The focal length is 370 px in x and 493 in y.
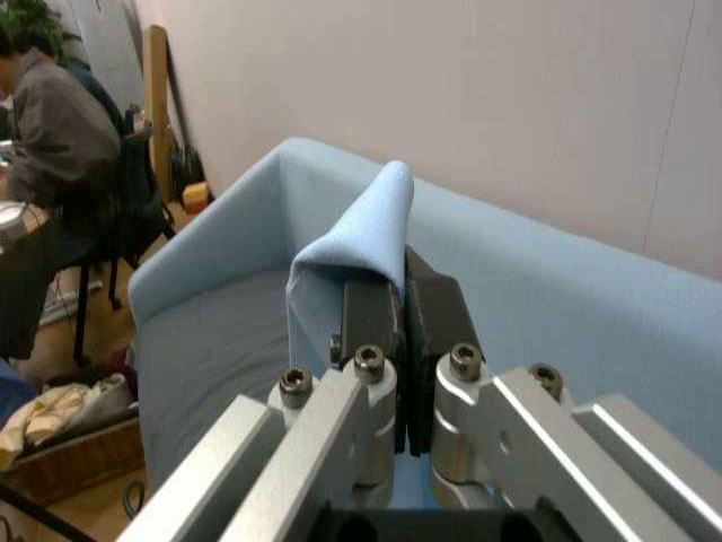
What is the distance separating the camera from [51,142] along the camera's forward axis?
1.42m

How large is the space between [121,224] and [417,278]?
190.0 cm

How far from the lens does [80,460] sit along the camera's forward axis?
1209mm

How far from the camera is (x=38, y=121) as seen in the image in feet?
4.56

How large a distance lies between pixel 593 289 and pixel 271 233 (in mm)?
1165

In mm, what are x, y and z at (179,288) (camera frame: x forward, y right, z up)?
(1313, -630, -42)

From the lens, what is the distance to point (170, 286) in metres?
1.30

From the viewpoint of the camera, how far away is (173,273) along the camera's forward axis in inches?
51.16

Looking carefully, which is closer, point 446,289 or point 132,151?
point 446,289

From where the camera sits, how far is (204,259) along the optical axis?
53.08 inches

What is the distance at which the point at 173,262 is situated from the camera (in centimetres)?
129.8

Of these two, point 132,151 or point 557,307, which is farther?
point 132,151

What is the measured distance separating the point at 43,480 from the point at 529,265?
1.50m

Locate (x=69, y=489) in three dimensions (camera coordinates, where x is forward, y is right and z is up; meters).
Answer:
(1.223, -0.957, -0.541)

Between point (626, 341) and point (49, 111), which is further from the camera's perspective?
point (49, 111)

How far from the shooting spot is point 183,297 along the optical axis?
4.334 feet

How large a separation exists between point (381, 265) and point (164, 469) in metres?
0.86

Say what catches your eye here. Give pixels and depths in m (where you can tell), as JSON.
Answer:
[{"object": "cloth", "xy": [361, 243]}, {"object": "seated person", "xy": [51, 125], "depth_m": 1.419}]
